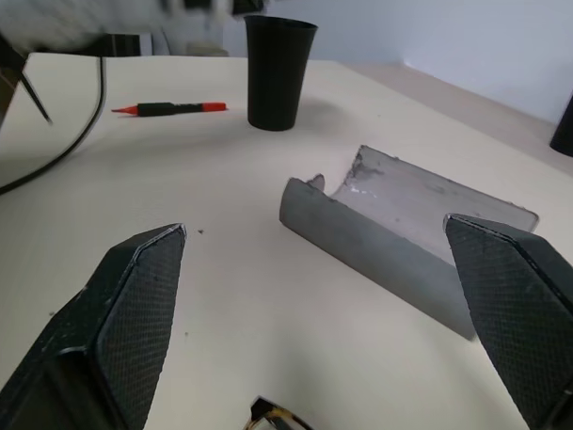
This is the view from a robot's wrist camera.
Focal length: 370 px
Tell me the distance between the surface at x=49, y=163 and the surface at x=83, y=407.
0.318m
Can you estimate how far the surface at x=490, y=308 is from the surface at x=464, y=256?
0.015m
As seen in the photo, which lies farther from the camera: the surface at x=464, y=256 or the surface at x=49, y=163?
the surface at x=49, y=163
how much behind the surface at x=83, y=407 is the surface at x=307, y=191
0.204m
